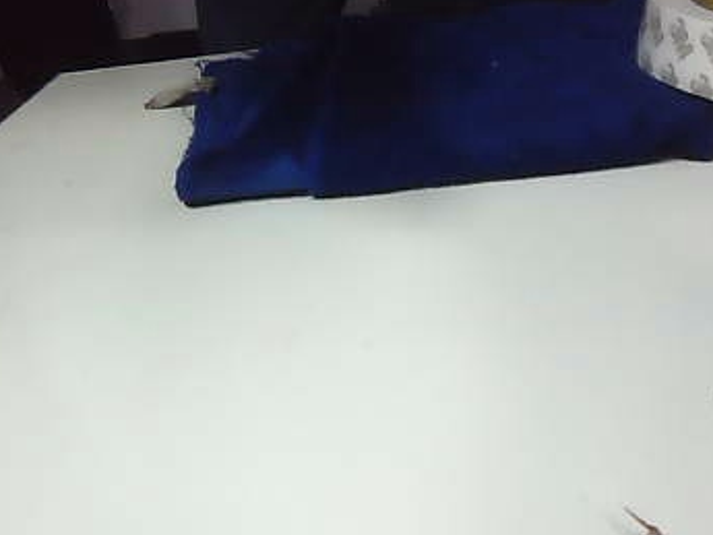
Of point [563, 379] and the blue cloth at [461, 106], which sits deeper in the scene?
Options: point [563, 379] | the blue cloth at [461, 106]
Answer: the blue cloth at [461, 106]
From the camera, how far is point [199, 263]?
Options: 19.5 inches | 12.6 inches
Answer: 12.6 inches
Order point [383, 191] and point [342, 451] by distance to the camera: which is closest?
Options: point [383, 191] | point [342, 451]
Answer: point [342, 451]
For this image, determine the depth of point [461, 176].
Options: 13.4 inches | 18.9 inches | 9.5 inches
Answer: 13.4 inches
Quick check: how far is the blue cloth at [461, 106] from point [563, 379]?
Options: 1.9 inches | 3.5 inches | 6.4 inches | 1.0 inches
Answer: 6.4 inches
what's the real distance point [342, 451] to point [383, 191]
Options: 3.6 inches | 9.2 inches | 14.6 inches | 5.8 inches
Answer: 5.8 inches
